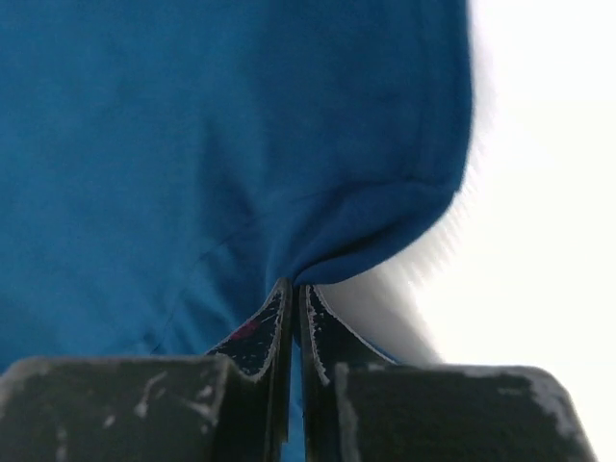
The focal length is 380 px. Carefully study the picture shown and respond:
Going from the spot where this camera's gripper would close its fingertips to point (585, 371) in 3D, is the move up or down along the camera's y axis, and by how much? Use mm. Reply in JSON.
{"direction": "down", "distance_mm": 30}

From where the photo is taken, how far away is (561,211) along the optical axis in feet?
0.403

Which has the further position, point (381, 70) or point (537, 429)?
point (381, 70)

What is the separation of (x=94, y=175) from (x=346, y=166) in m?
0.127

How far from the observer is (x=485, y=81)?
0.388 feet

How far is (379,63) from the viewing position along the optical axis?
12.3cm

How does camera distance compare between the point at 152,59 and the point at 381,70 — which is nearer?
the point at 381,70

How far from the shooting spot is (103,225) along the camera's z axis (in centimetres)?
19.5

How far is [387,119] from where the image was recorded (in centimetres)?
12.9

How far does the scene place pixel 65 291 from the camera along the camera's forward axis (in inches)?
8.85

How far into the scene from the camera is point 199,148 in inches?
6.13

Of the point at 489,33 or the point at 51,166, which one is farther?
the point at 51,166

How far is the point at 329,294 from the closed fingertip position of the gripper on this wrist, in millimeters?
23

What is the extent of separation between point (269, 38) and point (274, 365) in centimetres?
10.9

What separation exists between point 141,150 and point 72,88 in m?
0.043

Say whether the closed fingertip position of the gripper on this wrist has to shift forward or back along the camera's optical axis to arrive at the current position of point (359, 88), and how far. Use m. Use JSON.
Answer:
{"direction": "back", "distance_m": 0.021}

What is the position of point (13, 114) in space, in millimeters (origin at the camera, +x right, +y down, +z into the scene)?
(-146, -60, 185)

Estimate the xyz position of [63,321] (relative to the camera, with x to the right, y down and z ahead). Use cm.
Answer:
(-15.6, 5.6, 23.8)

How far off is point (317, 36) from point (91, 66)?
10.3cm

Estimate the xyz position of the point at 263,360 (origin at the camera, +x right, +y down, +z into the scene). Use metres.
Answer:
(-0.009, 0.024, 0.072)

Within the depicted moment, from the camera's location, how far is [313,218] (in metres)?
0.145

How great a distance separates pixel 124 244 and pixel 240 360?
0.486ft

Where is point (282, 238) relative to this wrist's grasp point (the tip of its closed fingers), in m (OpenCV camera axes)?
(-0.007, -0.019, 0.003)

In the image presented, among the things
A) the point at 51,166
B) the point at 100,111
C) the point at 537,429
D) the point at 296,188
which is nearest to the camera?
the point at 537,429

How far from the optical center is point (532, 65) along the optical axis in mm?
112

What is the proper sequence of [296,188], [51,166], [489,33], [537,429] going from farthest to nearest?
[51,166] > [296,188] > [489,33] > [537,429]
